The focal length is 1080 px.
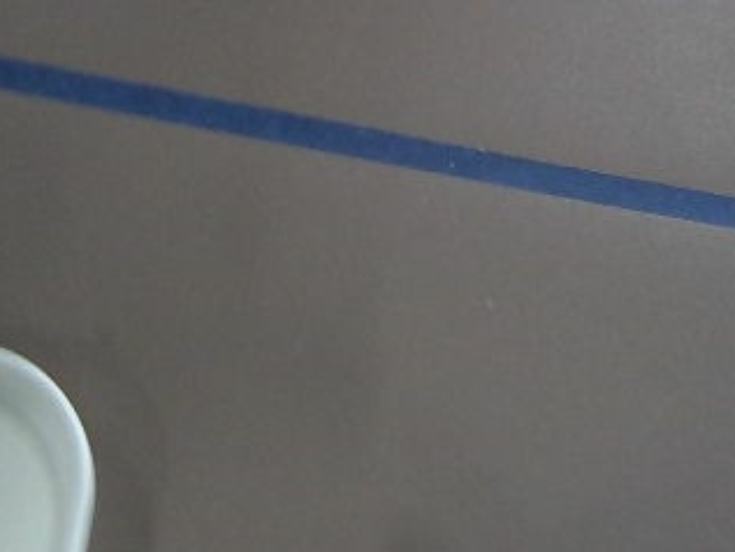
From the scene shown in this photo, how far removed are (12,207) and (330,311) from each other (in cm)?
9.0

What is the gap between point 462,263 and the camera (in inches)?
12.00

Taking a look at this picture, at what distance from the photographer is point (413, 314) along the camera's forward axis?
300mm

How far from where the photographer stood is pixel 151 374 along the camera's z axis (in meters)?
0.29

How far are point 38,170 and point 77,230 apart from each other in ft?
0.07

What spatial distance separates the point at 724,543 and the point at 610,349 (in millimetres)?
59

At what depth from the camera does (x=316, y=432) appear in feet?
0.95

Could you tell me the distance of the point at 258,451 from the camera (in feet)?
0.94

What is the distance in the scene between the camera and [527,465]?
11.50 inches

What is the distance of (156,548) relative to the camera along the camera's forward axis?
0.918ft

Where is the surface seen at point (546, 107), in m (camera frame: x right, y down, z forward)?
(0.054, -0.050, 0.319)

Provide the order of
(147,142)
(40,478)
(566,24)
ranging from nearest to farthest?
(40,478)
(147,142)
(566,24)

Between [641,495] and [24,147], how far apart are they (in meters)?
0.19

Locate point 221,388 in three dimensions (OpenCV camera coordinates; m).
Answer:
(-0.038, 0.029, 0.291)

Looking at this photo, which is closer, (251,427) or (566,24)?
(251,427)

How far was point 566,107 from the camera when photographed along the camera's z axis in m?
0.32

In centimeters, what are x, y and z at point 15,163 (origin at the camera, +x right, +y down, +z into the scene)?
(-9.6, -3.1, 30.1)

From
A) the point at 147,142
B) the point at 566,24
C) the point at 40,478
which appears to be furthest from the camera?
the point at 566,24

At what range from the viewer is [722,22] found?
33.1 centimetres

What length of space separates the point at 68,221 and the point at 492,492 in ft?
0.45

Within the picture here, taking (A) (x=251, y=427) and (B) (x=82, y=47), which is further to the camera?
(B) (x=82, y=47)

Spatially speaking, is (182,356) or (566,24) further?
(566,24)
